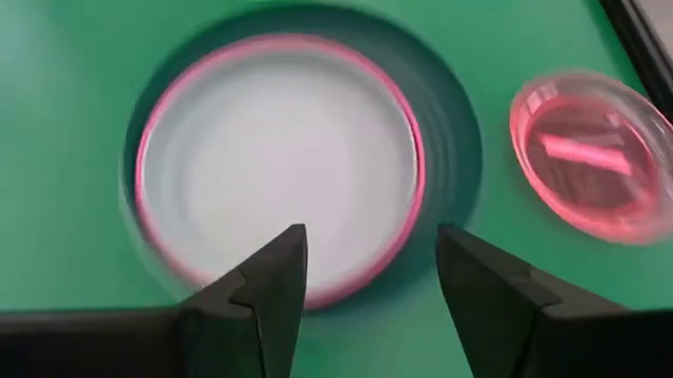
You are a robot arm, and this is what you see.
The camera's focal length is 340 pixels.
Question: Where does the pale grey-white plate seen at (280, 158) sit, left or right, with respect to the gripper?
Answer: left

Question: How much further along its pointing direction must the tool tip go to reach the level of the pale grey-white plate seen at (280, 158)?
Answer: 14 cm

